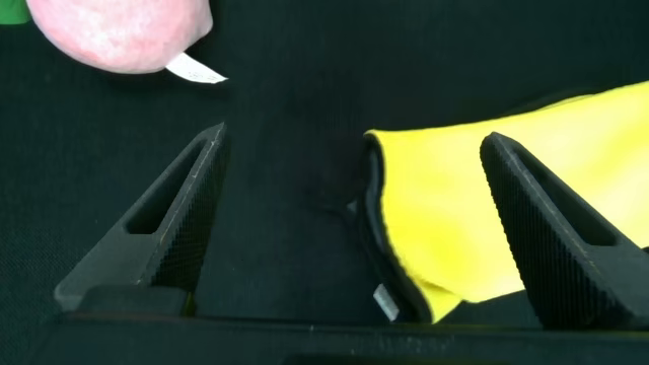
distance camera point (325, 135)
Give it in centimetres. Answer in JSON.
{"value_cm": 27.5}
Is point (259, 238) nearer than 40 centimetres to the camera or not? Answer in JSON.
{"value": true}
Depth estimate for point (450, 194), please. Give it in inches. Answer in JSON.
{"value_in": 9.6}
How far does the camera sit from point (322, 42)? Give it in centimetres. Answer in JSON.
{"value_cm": 29.4}
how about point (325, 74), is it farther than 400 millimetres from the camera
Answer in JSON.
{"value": false}
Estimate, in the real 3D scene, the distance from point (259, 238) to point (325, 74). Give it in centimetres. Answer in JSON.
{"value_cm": 15.1}
